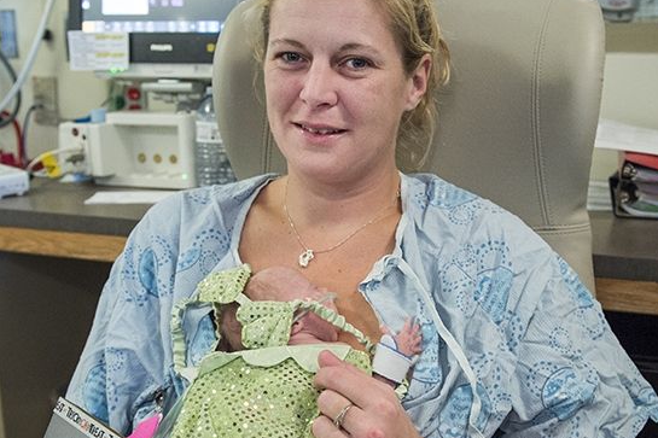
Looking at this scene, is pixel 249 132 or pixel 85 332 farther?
pixel 85 332

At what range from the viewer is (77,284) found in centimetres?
234

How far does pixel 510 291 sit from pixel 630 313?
577mm

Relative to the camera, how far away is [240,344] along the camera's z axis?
49.6 inches

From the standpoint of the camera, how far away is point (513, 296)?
1218mm

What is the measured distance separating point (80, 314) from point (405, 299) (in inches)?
51.3

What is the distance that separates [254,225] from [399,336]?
32 centimetres

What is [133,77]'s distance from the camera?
2254mm

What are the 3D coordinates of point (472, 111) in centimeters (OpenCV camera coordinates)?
(20, -15, 139)

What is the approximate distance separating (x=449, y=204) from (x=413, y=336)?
0.22 metres

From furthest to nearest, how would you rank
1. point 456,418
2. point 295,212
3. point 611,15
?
1. point 611,15
2. point 295,212
3. point 456,418

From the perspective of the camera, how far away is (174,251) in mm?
1363

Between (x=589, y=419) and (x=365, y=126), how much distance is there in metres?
0.45

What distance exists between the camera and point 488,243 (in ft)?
4.12

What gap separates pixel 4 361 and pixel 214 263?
93 centimetres

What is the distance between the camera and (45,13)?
252 centimetres

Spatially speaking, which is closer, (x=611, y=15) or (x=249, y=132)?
(x=249, y=132)

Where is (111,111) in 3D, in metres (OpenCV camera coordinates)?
(-0.52, -0.26, 2.39)

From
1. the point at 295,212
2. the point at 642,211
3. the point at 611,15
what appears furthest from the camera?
the point at 611,15

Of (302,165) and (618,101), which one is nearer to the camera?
(302,165)

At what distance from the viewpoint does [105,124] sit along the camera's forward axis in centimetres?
222

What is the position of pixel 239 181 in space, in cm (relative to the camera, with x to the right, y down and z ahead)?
(-13, -6, 150)

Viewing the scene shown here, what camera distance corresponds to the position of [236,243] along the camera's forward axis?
53.6 inches
